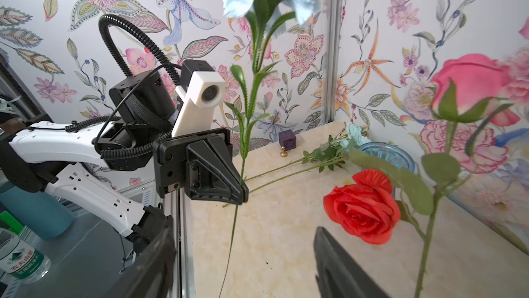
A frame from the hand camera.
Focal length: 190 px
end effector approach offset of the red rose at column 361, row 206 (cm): 11.1
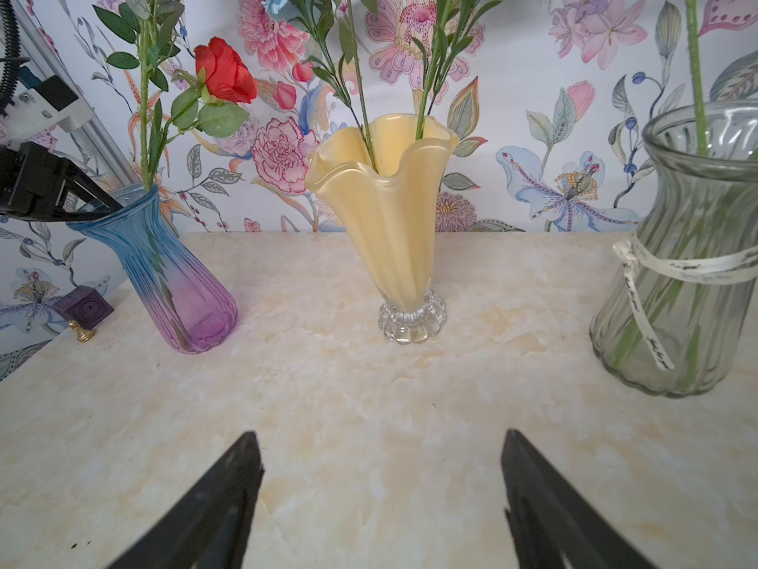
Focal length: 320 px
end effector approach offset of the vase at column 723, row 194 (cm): 13.3
